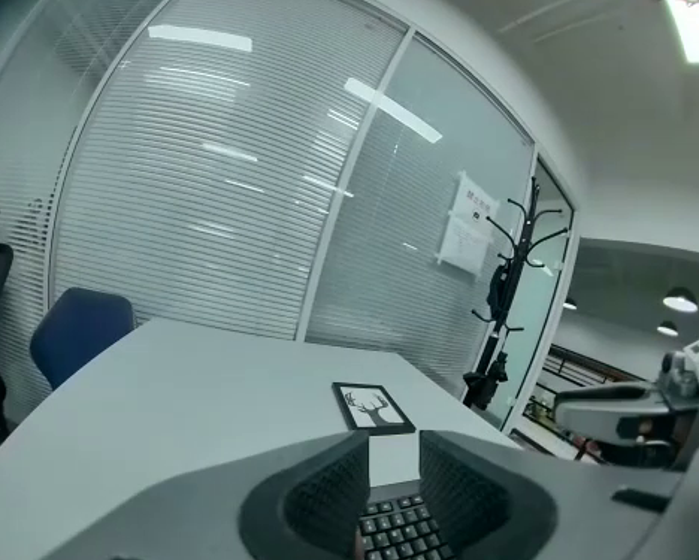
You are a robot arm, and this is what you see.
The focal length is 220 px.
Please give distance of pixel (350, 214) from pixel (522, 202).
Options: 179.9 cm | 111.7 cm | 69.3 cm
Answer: 111.7 cm
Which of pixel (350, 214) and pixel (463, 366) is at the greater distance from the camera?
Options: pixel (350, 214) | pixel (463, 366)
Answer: pixel (463, 366)
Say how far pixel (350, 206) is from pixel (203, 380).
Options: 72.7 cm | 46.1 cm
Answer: 72.7 cm
